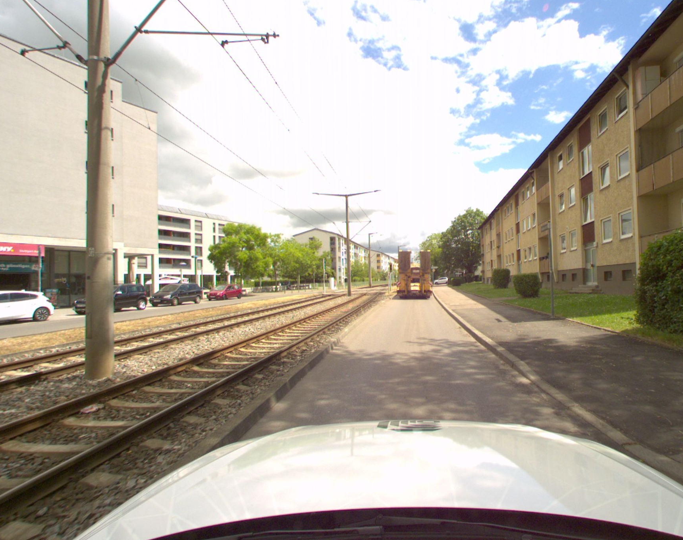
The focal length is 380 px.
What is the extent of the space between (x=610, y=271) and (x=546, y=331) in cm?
1286

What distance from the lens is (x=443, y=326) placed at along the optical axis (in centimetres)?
1151

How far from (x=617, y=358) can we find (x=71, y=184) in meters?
33.5

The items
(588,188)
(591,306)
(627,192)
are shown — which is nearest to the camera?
(591,306)

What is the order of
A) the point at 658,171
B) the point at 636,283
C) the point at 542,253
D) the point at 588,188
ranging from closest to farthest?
the point at 636,283
the point at 658,171
the point at 588,188
the point at 542,253

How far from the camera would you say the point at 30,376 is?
24.4ft

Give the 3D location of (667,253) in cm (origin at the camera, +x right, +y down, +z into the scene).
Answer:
(605, -31, 621)

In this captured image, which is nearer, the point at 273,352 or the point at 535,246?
the point at 273,352

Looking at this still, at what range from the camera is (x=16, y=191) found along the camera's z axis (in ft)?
89.5

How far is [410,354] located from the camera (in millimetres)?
7202

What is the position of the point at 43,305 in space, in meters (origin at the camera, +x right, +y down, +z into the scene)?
(-13.66, 1.69, 20.55)

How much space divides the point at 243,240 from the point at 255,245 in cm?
921

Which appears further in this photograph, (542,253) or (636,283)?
(542,253)

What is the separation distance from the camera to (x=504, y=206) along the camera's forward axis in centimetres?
4267

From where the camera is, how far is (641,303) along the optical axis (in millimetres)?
7165

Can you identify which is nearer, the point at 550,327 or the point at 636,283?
the point at 636,283

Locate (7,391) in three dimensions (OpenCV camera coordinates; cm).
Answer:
(-505, 186, 685)

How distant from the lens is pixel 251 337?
10.8 metres

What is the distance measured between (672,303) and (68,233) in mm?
33244

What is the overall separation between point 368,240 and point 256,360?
196 ft

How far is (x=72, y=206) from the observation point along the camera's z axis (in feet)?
96.1

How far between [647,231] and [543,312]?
22.3 feet

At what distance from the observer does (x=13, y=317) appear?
19.4m
